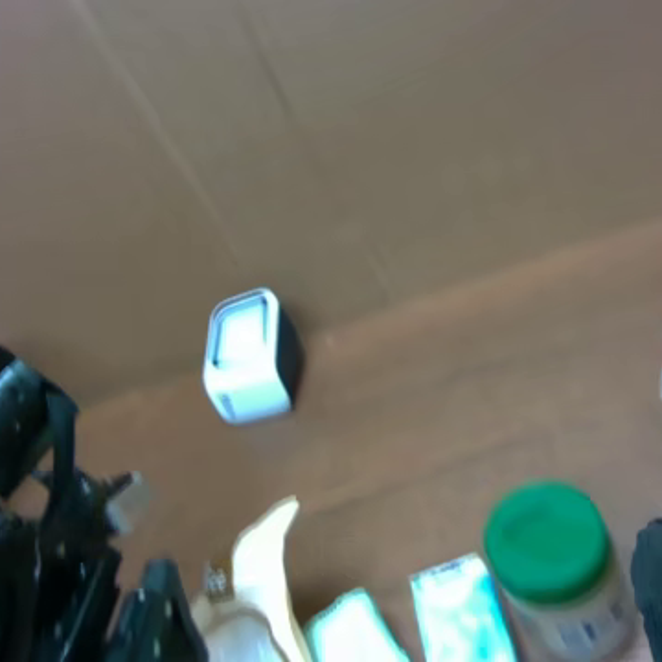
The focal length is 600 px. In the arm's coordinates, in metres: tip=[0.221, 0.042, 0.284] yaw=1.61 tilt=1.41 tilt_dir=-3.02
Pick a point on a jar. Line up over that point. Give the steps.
Jar: at (548, 545)
Spot straight below the gripper: below the picture
Offset right in the picture ≈ 0.012 m
Offset up in the picture ≈ 0.134 m
Picture right, in the arm's axes = (cos(yaw), sin(yaw)) = (cos(1.61), sin(1.61)) = (-0.039, 0.999)
Picture up, in the arm's axes = (-sin(yaw), cos(yaw)) = (-0.999, -0.039)
Move = offset right · picture right + offset up · picture up = 0.012 · (-0.039, 0.999) + 0.134 · (-0.999, -0.039) = (-0.134, 0.007) m
New position = tip + move = (0.221, 0.042) + (-0.134, 0.007) = (0.087, 0.049) m
Distance to move = √((-0.134)² + 0.007²) = 0.134 m
Lined up already (within 0.02 m)? 0.134 ≥ 0.02, so no
